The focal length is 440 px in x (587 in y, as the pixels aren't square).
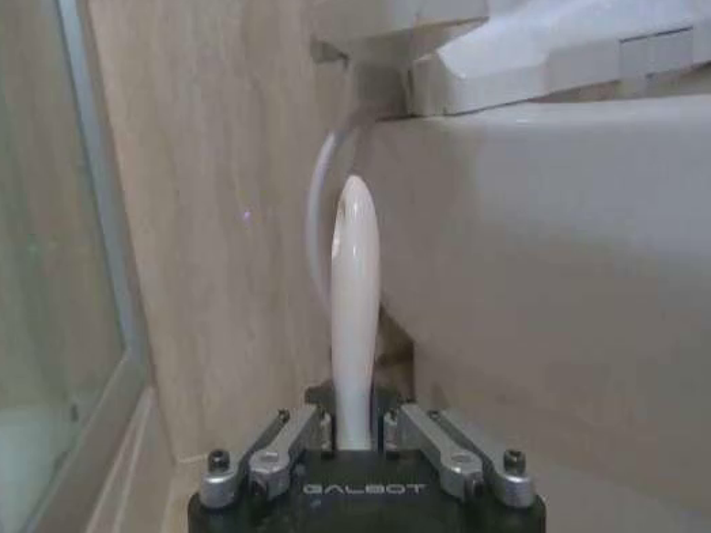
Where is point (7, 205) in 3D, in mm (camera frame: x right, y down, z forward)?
(-414, -54, 497)

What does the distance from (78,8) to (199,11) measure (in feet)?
0.549

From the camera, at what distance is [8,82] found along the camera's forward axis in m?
0.515

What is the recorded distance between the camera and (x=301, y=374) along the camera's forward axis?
771 millimetres

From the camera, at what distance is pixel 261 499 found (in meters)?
0.117

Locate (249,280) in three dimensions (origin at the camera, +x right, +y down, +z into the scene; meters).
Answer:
(-0.179, 0.017, 0.727)

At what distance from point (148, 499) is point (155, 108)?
439 mm

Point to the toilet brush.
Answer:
[354,310]

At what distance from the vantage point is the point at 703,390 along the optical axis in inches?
9.47

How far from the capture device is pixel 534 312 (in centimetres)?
31.2

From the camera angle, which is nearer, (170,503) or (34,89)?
(34,89)

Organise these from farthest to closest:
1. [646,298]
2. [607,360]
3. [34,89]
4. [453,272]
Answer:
[34,89]
[453,272]
[607,360]
[646,298]

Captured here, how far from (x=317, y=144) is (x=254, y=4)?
0.619 feet

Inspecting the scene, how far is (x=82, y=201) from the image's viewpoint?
2.063 feet

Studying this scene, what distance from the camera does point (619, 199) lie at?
0.786ft

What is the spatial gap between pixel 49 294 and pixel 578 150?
2.062ft

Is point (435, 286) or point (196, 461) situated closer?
point (435, 286)

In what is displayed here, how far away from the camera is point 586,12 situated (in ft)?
1.408
